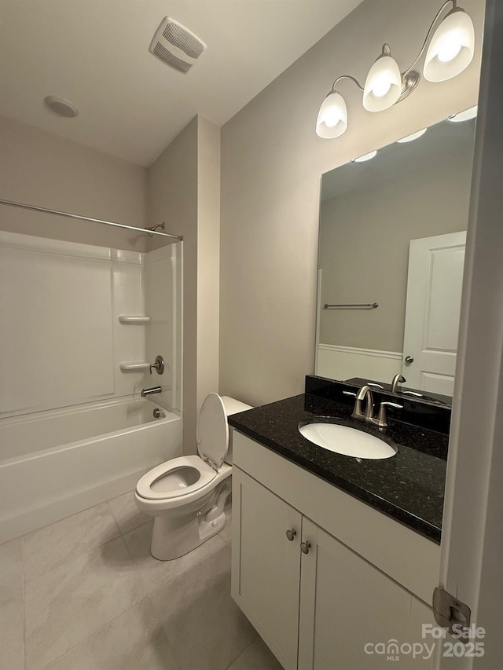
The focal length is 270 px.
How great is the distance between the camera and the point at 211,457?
163cm

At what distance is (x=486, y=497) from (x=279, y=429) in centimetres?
73

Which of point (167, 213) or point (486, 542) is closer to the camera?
point (486, 542)

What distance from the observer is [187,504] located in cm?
140

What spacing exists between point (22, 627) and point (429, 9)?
2924 mm

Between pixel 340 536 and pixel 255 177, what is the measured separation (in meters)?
1.87

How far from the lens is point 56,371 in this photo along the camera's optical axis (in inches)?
88.5

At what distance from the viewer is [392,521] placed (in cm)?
62

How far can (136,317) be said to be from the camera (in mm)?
2531

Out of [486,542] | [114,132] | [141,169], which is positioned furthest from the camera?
[141,169]

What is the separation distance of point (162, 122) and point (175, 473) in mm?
2458

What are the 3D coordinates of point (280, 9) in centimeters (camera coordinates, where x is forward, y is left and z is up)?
(126, -14, 151)

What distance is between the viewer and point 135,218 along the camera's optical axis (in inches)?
104

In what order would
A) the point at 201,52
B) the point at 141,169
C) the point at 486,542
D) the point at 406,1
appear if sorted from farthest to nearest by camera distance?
the point at 141,169 → the point at 201,52 → the point at 406,1 → the point at 486,542

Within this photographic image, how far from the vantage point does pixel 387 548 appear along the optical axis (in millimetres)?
634

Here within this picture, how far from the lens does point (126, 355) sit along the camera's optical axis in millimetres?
2596

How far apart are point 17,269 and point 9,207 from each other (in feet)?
1.53

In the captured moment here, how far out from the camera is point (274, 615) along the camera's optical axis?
0.94 m

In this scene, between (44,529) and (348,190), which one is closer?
(348,190)

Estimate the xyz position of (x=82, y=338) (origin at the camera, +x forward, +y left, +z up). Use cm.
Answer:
(236, 147, -3)

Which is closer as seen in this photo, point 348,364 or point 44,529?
point 348,364

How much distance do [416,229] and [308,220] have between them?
546 millimetres

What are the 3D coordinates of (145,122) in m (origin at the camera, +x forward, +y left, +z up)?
(2.00, 0.79, 1.57)
